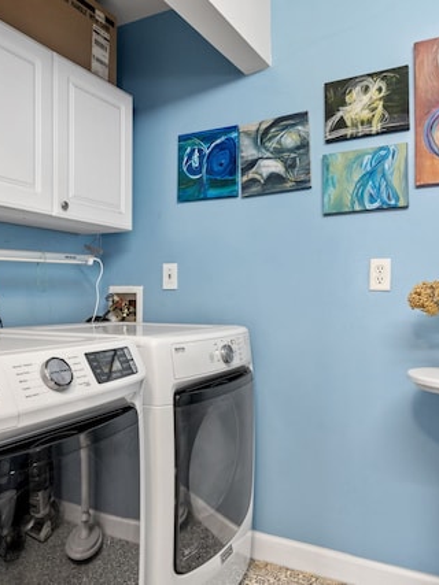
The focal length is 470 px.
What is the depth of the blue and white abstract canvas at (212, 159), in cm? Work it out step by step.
Edges: (208, 129), (208, 200)
Real span ≈ 31.4 cm
Apparent span = 200 − 129 = 71 px
Distance from the camera = focal length × real span / apparent span = 470 × 31.4 / 71 = 207.9 cm
